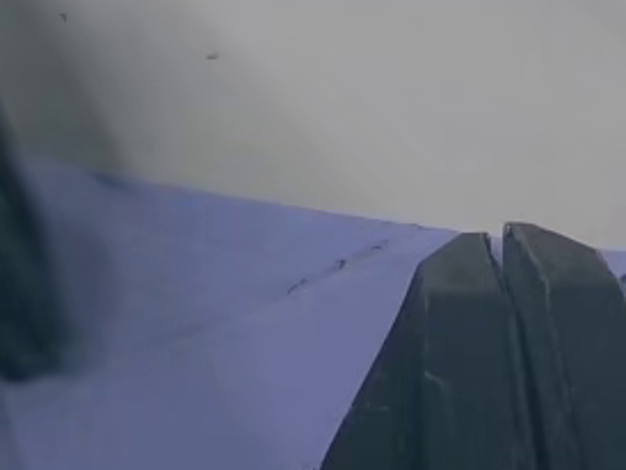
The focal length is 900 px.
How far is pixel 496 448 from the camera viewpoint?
6.4cm

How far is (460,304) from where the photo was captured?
0.074 metres

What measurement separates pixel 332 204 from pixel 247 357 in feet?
0.071

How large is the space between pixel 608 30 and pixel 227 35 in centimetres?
5.6

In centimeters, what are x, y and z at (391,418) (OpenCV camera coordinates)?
(0.6, 1.4, 6.8)

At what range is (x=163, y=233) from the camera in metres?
0.116

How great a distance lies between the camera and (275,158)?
0.391ft

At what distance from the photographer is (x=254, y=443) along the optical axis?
9.6 centimetres

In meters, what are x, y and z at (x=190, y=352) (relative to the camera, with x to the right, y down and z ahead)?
(-0.013, 0.013, 0.105)

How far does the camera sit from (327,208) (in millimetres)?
112

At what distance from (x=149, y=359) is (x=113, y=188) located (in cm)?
2.6

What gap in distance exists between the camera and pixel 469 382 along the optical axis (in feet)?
0.222

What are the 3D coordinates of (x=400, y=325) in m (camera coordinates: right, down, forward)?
(0.007, 0.007, 0.075)

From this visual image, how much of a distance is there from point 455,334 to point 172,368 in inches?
1.67

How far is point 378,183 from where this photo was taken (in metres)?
0.114

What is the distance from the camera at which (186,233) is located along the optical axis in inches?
4.56
